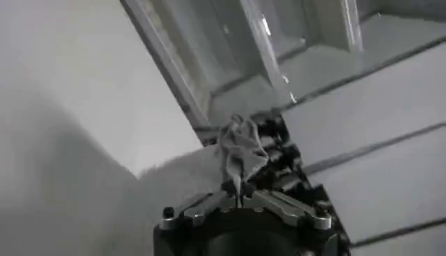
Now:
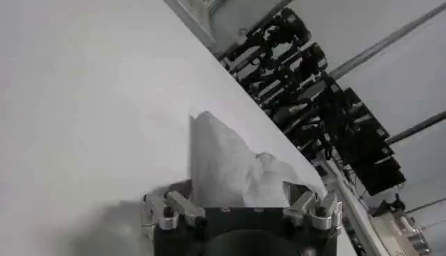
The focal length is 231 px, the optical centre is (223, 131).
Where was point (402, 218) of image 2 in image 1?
out of view
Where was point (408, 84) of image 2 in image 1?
[373, 194]
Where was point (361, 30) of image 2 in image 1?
[336, 139]
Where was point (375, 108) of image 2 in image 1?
[343, 209]
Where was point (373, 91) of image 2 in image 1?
[341, 193]
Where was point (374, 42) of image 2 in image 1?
[346, 151]
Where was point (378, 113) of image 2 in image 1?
[344, 215]
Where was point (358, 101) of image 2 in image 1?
[327, 199]
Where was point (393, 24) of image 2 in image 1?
[363, 140]
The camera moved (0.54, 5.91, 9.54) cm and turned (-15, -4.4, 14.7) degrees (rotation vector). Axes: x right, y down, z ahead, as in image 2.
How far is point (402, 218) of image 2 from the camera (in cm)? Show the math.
In image 1: out of view, so can't triangulate
Depth by eye ≈ 148.1 cm
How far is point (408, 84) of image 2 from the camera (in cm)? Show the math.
In image 1: (373, 194)
Lens distortion: small
Without the rotation = (373, 194) rotated by (15, 4.4, -14.7) degrees = (401, 91)
Disparity in x = 401 − 408 = -7 px, too small to triangulate
Depth by eye ≈ 200.8 cm
